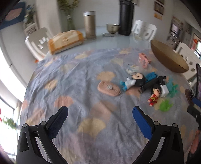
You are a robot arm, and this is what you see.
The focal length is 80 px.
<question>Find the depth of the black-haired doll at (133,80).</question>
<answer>7 in from the camera.</answer>
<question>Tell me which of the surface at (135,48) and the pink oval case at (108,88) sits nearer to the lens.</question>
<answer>The pink oval case at (108,88) sits closer.</answer>
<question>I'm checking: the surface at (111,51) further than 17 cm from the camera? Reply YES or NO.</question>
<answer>YES.</answer>
